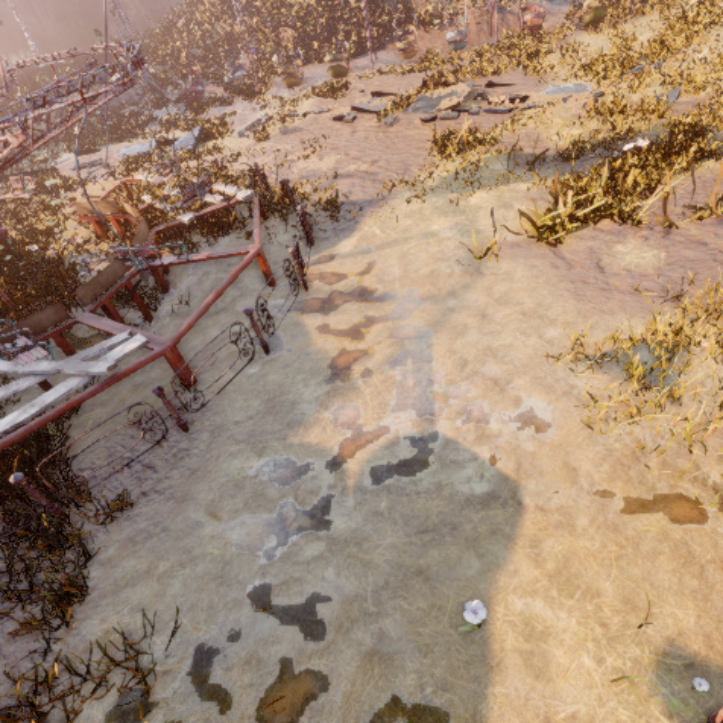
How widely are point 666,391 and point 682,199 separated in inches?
223

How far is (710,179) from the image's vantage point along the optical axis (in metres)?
9.91

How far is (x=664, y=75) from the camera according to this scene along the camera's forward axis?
1492 cm

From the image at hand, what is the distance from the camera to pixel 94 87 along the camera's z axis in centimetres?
3296

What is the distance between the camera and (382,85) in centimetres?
2268

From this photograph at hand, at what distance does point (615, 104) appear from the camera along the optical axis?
13738 mm

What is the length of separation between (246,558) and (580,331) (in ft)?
19.0

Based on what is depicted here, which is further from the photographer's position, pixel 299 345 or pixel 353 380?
pixel 299 345

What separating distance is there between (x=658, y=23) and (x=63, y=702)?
28.1 meters

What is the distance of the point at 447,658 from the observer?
440cm

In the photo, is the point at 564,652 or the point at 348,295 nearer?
the point at 564,652

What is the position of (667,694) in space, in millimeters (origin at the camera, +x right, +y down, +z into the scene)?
(2584, 2815, 3745)

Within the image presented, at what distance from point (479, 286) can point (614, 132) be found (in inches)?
271

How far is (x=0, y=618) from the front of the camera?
5.90 m

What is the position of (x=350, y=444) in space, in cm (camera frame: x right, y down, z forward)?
(-15, 118, 676)

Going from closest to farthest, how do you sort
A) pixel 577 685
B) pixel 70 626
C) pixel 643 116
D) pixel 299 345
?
1. pixel 577 685
2. pixel 70 626
3. pixel 299 345
4. pixel 643 116

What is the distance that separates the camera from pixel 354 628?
482 cm

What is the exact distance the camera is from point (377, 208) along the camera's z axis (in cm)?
1208

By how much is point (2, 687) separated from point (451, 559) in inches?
199

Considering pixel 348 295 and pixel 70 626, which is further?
pixel 348 295

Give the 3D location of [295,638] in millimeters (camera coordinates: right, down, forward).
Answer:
(-681, 2894, 4888)

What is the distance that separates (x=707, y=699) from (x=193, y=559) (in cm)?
540

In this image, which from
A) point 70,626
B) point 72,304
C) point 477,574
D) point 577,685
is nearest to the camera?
point 577,685
